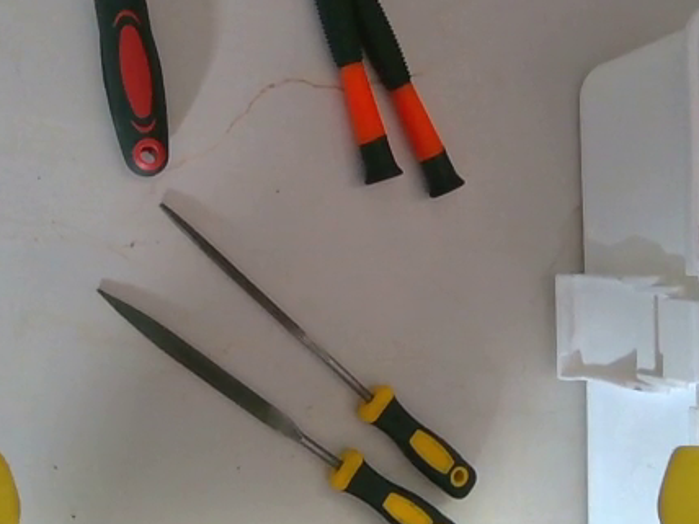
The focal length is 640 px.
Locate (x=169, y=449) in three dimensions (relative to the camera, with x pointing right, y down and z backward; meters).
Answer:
(-0.066, 0.069, -0.234)

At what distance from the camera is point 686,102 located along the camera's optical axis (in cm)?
25.1

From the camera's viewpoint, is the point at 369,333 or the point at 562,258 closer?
the point at 369,333

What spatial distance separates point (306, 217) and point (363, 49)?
74 millimetres

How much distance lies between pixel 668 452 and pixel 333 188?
0.170 meters

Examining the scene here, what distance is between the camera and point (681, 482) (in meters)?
0.091

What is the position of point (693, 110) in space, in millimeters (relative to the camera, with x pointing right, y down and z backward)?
(132, -59, -249)

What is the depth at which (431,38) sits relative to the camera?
0.278 m

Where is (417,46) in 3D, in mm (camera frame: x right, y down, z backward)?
(29, -93, -275)

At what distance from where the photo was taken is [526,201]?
0.979 ft

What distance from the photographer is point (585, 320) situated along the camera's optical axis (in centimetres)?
30.2

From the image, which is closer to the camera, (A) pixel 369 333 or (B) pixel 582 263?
(A) pixel 369 333

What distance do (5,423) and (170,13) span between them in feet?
0.513

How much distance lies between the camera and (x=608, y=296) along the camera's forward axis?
0.286m

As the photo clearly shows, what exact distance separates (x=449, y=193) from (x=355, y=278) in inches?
2.29

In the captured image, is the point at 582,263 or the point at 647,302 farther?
the point at 582,263

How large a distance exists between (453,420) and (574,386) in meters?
0.068

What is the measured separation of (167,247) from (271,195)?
45 mm

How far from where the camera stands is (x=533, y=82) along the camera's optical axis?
0.300m

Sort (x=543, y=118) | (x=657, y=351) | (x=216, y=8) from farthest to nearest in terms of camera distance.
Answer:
(x=543, y=118), (x=657, y=351), (x=216, y=8)

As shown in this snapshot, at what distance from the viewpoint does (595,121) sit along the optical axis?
0.998 ft

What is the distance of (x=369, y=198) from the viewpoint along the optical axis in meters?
0.266

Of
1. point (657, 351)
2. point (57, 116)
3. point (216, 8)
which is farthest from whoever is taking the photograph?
point (657, 351)
